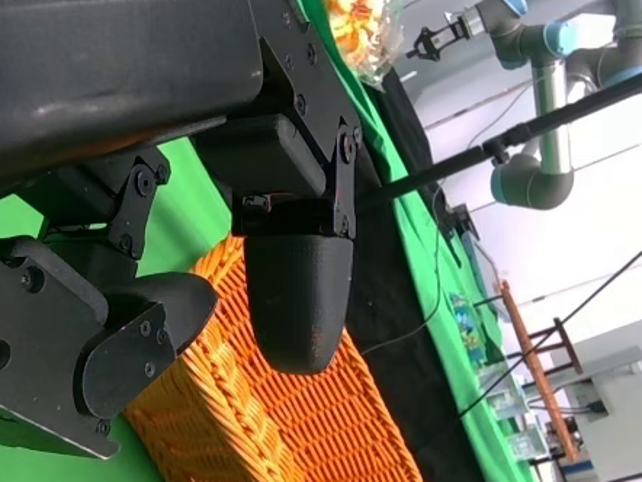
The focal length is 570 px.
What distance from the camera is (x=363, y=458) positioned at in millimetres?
471

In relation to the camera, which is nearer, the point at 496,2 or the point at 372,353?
the point at 372,353

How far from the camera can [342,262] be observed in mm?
157

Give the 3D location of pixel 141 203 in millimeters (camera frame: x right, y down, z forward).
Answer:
(-48, -10, 150)

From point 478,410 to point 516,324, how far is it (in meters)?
0.265

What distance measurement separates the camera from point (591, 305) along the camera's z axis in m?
1.773

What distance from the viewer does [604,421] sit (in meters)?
1.322

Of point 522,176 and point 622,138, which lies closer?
point 522,176

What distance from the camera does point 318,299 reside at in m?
0.151

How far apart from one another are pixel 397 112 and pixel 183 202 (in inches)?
29.00

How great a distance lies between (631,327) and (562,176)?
456 millimetres

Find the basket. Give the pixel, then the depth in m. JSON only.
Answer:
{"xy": [310, 447], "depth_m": 0.454}

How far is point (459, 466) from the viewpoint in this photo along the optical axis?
1.006 meters

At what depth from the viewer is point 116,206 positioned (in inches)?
5.54

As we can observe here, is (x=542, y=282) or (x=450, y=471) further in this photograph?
(x=542, y=282)

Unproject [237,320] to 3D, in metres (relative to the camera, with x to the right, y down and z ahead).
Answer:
(-0.065, 0.061, 0.436)

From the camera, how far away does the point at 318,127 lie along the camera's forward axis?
142 millimetres

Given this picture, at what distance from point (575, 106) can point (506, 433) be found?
1.872 feet
